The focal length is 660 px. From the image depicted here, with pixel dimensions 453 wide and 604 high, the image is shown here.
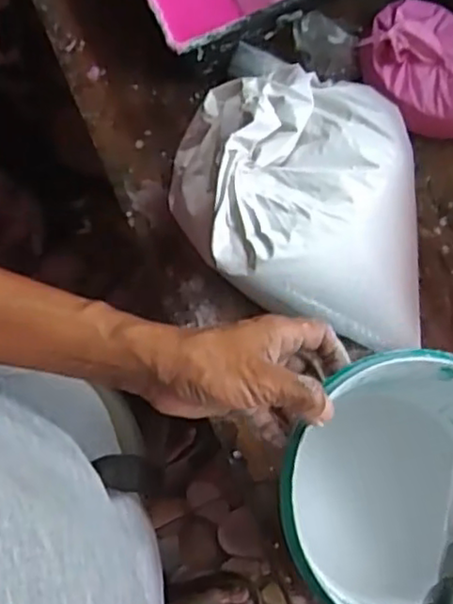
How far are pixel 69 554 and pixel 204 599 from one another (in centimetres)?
95.3

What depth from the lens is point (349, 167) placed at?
53.3cm

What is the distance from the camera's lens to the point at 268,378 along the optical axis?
1.242ft

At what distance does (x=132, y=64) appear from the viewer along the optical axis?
662mm

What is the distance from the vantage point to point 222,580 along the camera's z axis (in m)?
1.223

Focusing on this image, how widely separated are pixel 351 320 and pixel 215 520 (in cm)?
83.8

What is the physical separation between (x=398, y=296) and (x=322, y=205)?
0.100 metres

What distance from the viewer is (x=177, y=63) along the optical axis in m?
0.650

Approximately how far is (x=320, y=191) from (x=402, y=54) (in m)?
0.194

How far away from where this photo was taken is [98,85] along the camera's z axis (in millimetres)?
656

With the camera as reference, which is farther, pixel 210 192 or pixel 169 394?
pixel 210 192

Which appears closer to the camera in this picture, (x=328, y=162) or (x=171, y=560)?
(x=328, y=162)

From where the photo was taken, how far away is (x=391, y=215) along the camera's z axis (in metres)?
0.527

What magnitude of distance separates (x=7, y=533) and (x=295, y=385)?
16.7cm

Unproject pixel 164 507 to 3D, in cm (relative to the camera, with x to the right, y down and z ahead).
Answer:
(-11.3, 37.7, 126.3)

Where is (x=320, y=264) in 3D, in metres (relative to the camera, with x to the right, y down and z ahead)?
(0.076, -0.030, 0.522)

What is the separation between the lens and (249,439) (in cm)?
55.9

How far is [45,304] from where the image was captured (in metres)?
0.361

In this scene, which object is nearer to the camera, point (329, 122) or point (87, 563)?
point (87, 563)

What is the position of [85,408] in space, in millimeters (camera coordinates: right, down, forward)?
(-102, 77, 499)

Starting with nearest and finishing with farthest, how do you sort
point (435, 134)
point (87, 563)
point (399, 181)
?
point (87, 563)
point (399, 181)
point (435, 134)

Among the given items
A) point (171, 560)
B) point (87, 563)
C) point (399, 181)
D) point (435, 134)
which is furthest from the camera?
point (171, 560)

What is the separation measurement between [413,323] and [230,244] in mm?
168
